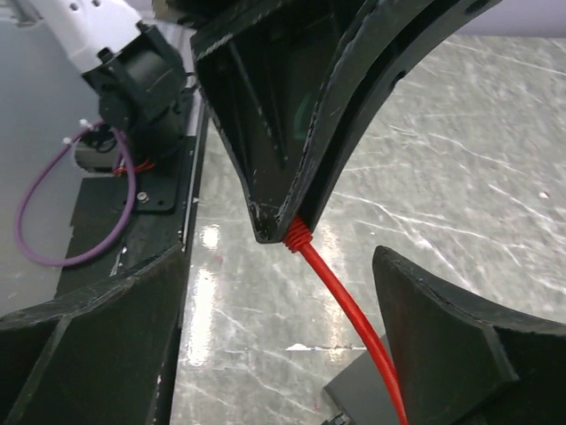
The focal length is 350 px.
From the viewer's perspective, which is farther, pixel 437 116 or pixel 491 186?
pixel 437 116

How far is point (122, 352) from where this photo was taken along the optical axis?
0.096 m

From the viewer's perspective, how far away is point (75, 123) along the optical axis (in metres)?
0.469

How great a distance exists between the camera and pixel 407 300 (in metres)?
0.105

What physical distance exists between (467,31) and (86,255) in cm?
68.2

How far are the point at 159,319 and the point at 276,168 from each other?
70 millimetres

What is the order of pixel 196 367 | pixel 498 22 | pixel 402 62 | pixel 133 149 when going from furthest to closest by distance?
pixel 498 22, pixel 133 149, pixel 196 367, pixel 402 62

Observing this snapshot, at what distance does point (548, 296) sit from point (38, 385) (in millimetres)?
456

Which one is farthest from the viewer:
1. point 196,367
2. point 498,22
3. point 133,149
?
point 498,22

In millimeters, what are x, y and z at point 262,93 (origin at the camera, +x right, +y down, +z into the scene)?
(-8, -45, 132)

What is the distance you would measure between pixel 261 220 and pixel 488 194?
0.390 meters

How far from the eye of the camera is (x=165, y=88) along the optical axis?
1.140 feet

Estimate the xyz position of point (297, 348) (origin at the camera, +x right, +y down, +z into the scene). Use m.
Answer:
(0.014, 0.133, 0.341)

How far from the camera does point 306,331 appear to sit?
0.349m

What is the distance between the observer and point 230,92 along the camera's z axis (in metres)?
0.143

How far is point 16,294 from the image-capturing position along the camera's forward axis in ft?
1.174

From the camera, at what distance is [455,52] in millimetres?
568

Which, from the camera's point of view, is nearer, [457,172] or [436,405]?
[436,405]

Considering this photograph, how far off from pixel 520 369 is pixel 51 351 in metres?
0.084

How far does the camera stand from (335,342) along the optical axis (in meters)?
0.344

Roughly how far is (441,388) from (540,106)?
1.935 ft

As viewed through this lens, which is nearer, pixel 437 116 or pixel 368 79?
pixel 368 79

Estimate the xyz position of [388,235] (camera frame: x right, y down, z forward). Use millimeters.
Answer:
(122, 26, 402)
